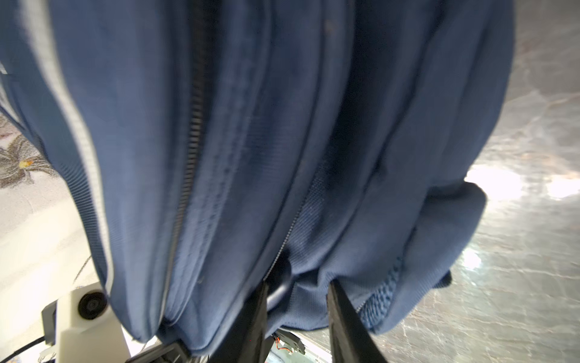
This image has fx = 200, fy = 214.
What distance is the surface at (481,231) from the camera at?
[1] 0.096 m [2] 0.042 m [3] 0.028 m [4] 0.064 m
1
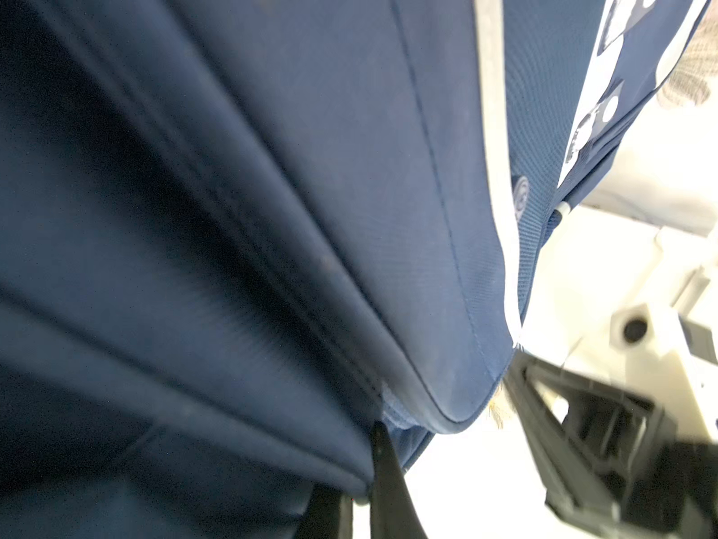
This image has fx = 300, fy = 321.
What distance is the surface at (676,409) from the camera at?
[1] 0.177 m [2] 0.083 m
1
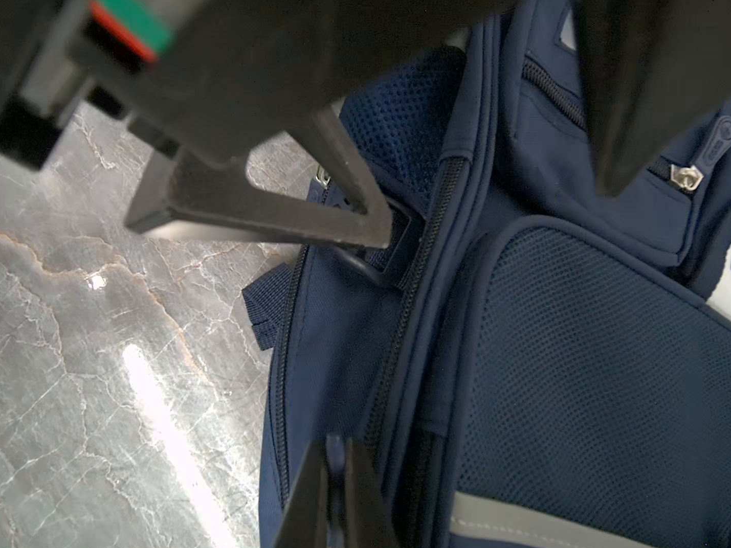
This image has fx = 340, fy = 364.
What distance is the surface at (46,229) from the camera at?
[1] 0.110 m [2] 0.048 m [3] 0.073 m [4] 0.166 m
4
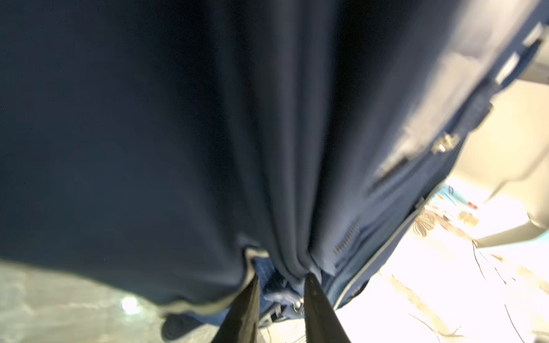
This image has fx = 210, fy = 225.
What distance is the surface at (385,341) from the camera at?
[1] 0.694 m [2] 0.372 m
1
